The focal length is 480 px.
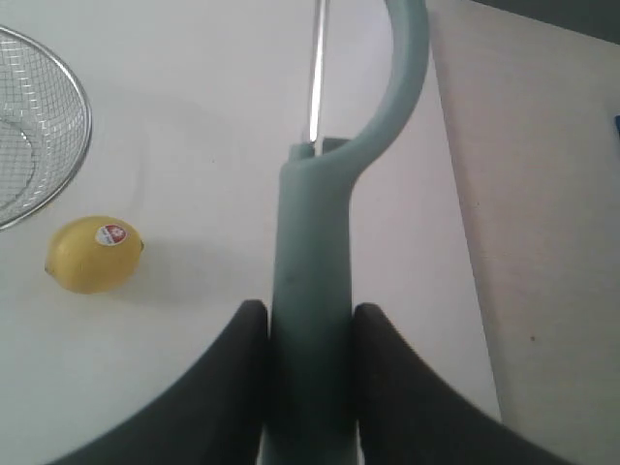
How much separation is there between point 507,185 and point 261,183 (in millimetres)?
324

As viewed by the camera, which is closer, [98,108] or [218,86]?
[98,108]

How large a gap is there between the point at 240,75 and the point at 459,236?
0.31m

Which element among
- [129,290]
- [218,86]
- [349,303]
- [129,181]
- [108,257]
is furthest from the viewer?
[218,86]

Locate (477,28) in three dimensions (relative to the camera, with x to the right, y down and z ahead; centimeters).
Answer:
(25.9, -28.6, 74.4)

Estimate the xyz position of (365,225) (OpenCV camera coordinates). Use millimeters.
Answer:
(59, 12, 501)

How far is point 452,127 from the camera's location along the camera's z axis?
625 mm

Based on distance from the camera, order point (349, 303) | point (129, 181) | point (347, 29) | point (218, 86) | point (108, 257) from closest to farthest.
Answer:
point (349, 303), point (108, 257), point (129, 181), point (218, 86), point (347, 29)

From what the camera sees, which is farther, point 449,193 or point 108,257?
point 449,193

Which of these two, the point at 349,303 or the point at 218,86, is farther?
the point at 218,86

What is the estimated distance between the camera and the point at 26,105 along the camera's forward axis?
424 mm

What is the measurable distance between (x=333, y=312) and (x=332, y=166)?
3.3 cm

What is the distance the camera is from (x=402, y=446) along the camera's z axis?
2.62 inches

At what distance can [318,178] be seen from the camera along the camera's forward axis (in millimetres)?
109

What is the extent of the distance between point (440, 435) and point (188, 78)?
50.5 cm

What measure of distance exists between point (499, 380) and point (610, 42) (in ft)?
2.26

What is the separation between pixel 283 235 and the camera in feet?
0.35

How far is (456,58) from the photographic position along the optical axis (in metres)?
0.69

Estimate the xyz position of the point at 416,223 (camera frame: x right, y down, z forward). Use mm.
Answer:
(117, 11, 524)

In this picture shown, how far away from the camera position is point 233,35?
22.24 inches

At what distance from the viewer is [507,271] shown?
0.55m

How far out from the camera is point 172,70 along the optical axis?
51.4 centimetres

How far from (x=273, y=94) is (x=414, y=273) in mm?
252
